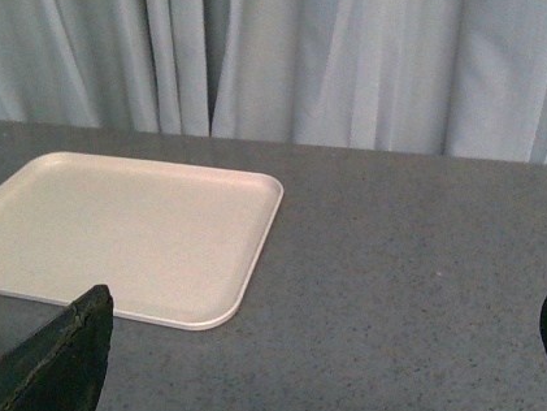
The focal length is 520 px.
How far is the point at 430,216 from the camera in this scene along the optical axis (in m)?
0.529

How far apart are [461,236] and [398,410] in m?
0.211

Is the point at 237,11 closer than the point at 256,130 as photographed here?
Yes

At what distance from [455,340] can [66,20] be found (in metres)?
0.573

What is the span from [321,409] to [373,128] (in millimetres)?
369

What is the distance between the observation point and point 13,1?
65.1 cm

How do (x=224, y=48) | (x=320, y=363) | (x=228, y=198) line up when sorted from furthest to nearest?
(x=224, y=48) > (x=228, y=198) > (x=320, y=363)

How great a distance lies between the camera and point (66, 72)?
2.204 ft

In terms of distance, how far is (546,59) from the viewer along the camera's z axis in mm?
507

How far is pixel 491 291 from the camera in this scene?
0.436 m

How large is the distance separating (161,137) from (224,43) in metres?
0.160

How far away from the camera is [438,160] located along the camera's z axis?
0.627 meters

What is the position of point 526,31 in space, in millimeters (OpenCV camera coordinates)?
(251, -172, 497)

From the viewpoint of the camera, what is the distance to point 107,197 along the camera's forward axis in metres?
0.573

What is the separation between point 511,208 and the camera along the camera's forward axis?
1.760ft

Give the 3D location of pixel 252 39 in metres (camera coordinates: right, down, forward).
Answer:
(-0.024, -0.197, 0.608)

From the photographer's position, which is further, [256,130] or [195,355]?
[256,130]

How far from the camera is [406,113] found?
0.621 metres

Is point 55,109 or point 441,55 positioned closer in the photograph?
point 441,55

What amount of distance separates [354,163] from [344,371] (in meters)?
0.306

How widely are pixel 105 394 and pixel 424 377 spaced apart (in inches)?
8.81

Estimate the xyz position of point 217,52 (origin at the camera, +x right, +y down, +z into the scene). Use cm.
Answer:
(-6.8, -18.6, 62.5)

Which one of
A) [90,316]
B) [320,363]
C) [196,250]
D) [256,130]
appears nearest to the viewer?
[90,316]
